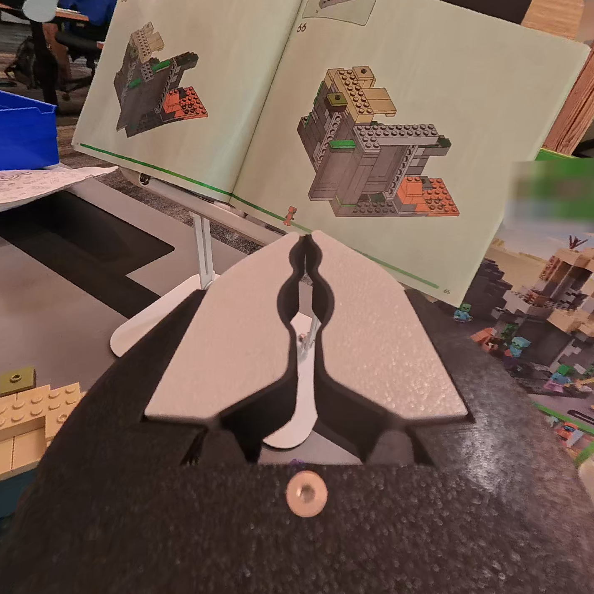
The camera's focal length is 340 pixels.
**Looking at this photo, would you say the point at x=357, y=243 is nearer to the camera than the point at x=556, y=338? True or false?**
true

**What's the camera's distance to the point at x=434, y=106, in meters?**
approximately 0.203 m

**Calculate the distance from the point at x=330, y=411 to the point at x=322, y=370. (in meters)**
approximately 0.009 m

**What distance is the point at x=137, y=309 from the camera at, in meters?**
approximately 0.401 m

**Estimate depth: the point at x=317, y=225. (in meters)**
approximately 0.230 m

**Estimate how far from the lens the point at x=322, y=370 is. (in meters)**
approximately 0.075 m

